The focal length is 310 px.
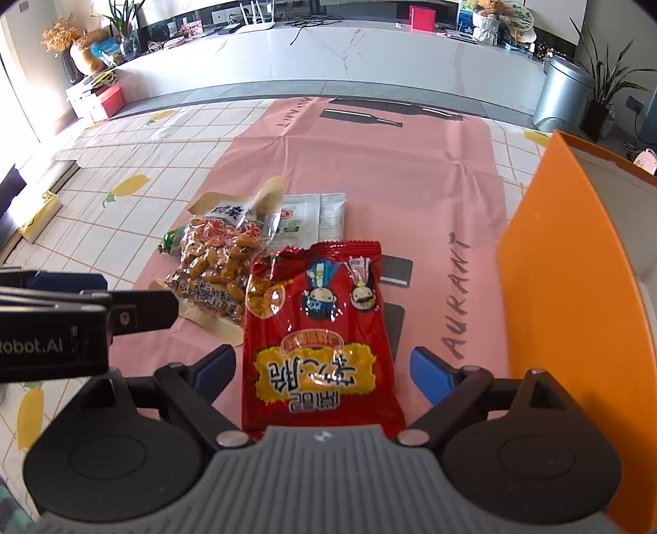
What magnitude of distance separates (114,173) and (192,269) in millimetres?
259

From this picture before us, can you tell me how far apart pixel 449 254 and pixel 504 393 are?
16.5 cm

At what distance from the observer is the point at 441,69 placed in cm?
116.5

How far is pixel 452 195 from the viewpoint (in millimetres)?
256

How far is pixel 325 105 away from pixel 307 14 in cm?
149.5

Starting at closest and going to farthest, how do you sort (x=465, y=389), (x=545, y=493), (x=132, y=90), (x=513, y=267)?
(x=545, y=493), (x=465, y=389), (x=513, y=267), (x=132, y=90)

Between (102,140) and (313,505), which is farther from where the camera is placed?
(102,140)

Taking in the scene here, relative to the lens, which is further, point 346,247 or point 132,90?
point 132,90

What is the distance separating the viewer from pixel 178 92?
146.3cm

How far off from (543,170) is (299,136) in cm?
24.7

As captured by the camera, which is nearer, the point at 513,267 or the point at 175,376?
the point at 175,376

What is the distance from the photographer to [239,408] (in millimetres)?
168

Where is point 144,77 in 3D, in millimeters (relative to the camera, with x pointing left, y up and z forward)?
(1118, 1236, 1366)

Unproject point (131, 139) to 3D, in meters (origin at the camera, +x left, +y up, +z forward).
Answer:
(0.297, 0.211, 0.371)

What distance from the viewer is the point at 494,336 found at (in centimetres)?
18.4

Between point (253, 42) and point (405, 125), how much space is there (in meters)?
1.406

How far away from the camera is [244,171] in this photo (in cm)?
28.9

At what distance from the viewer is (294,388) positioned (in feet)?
0.489

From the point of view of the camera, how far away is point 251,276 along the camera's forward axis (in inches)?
6.84

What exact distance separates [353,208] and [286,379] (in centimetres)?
15.5

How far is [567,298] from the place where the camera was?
11.8cm

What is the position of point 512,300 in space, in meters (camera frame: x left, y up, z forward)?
(-0.130, -0.017, 0.183)

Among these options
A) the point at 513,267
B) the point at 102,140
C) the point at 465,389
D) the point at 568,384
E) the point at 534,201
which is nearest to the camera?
the point at 465,389
